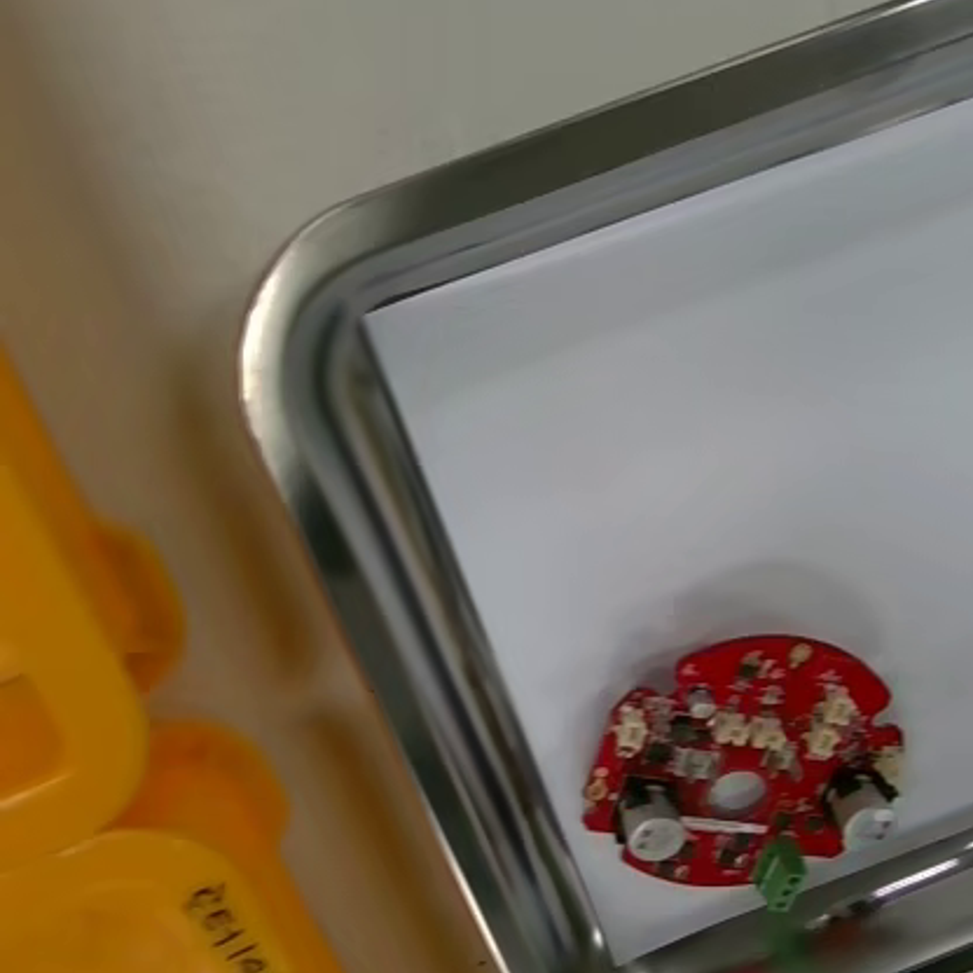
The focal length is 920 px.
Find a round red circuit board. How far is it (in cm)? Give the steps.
Location: (744, 756)
Edges: (582, 811), (888, 715)
Apparent size = √((888 - 582)² + (811 - 715)²) = 321 px
Physical size ≈ 9.7 cm
Distance = focal length × physical size / apparent size = 920 × 9.7 / 321 = 27.8 cm
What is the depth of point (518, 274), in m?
0.221
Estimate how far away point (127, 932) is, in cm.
26.6
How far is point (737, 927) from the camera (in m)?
0.293
